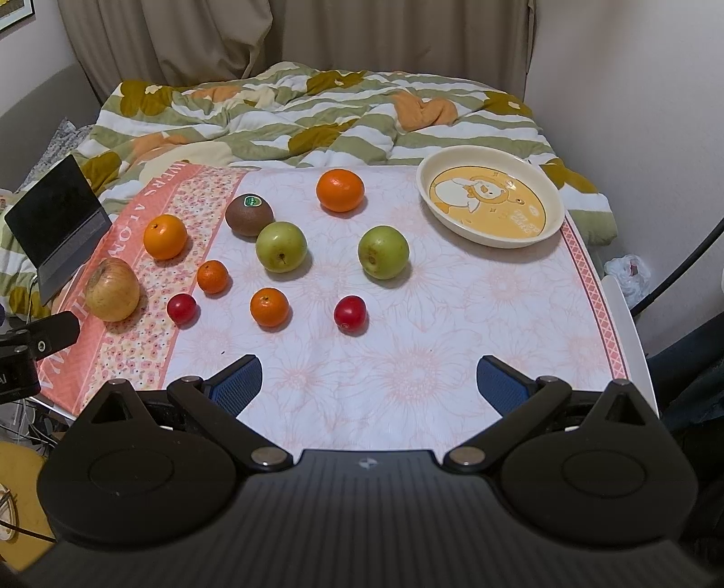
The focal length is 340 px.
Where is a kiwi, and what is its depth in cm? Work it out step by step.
Pixel: (249, 217)
Edges: (231, 230), (265, 200)
Size in the image = sqrt((265 - 231)^2 + (230 - 200)^2) = 45 px
Real size: about 5.4 cm
Depth = focal length * real size / size in the image = 340 * 5.4 / 45 = 40.8 cm
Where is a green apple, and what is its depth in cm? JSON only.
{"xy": [281, 247], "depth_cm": 33.0}
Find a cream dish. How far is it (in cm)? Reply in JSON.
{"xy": [555, 201], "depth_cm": 39.6}
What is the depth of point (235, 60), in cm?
118.4
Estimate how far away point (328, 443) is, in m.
0.250
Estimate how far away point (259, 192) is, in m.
0.447
